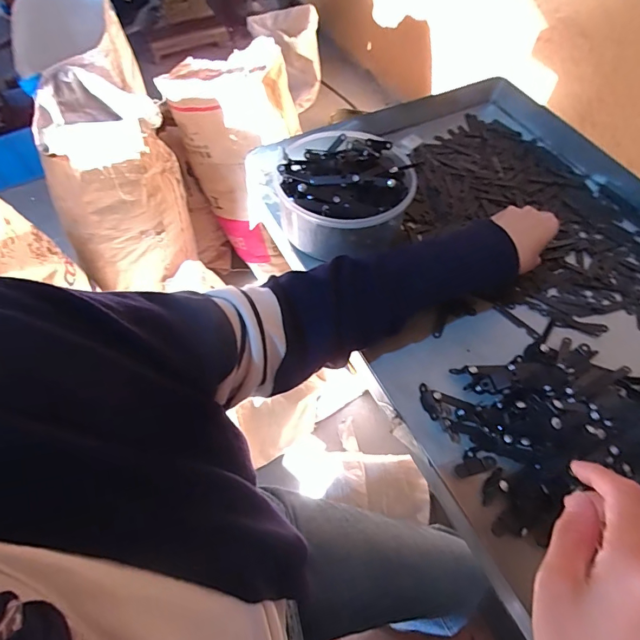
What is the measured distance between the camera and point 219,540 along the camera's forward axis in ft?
0.796

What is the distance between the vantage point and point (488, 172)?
21.56 inches

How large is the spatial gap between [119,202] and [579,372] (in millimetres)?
1002

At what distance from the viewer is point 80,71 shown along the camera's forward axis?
109.7cm

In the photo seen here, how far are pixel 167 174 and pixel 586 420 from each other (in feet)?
3.508

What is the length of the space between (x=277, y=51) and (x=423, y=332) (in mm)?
1059

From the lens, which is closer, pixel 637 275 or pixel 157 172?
pixel 637 275

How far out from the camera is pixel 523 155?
0.574 meters

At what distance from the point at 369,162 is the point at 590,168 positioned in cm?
32.4

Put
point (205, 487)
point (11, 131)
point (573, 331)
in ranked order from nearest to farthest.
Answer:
point (205, 487)
point (573, 331)
point (11, 131)

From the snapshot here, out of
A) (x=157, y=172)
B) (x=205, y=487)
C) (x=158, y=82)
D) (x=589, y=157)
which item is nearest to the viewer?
(x=205, y=487)

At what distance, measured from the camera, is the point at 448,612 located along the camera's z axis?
23.18 inches

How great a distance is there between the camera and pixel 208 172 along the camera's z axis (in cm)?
128.5

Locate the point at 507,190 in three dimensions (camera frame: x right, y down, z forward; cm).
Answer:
(23.5, -16.2, 52.8)

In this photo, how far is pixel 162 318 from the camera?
0.837ft

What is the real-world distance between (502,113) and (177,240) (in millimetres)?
863

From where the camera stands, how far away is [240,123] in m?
1.212

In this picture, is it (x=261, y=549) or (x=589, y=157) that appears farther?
(x=589, y=157)

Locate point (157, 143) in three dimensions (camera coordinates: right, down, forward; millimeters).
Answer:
(-390, -422, 1010)

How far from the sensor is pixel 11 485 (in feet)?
0.517

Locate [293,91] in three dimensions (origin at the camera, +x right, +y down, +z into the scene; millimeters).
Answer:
(-135, -1175, 2171)

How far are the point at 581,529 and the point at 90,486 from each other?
24.0 cm
